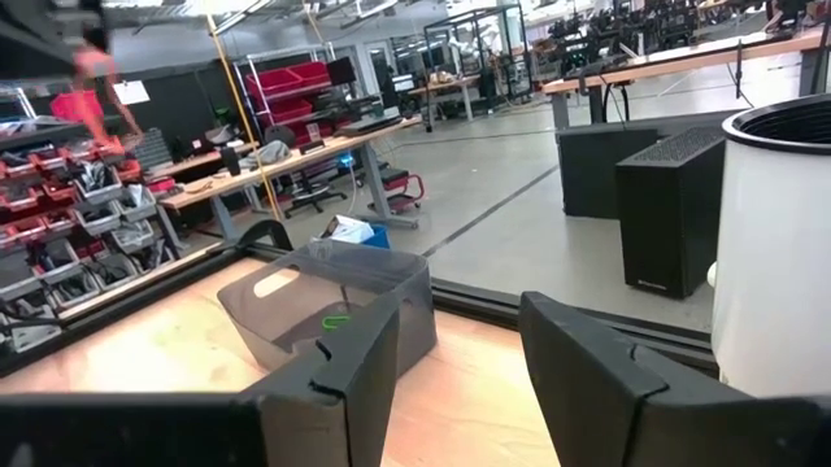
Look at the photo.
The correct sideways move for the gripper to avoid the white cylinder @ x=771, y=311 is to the left.
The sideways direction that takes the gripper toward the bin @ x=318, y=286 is left.
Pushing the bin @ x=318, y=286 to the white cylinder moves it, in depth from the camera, closer
